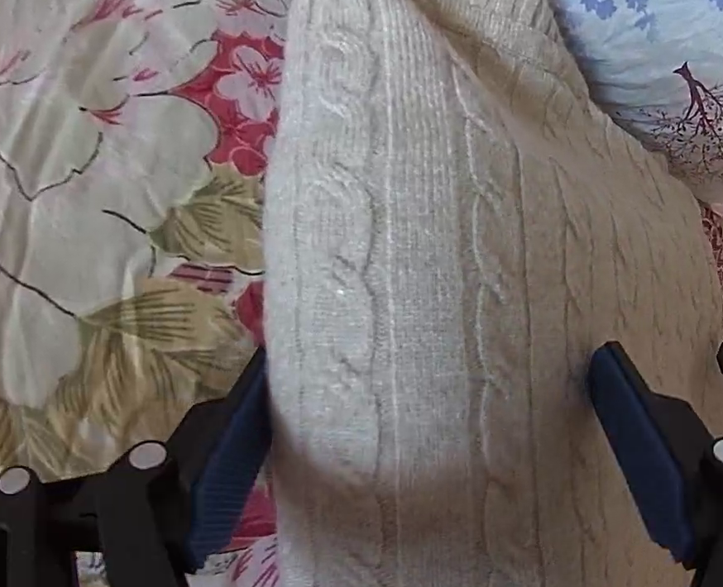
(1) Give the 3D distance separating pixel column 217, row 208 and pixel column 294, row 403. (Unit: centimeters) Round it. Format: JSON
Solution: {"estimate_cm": 6}
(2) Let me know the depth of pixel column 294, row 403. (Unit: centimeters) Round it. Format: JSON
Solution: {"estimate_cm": 9}
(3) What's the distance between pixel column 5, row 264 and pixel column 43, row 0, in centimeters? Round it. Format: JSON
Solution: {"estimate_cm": 7}
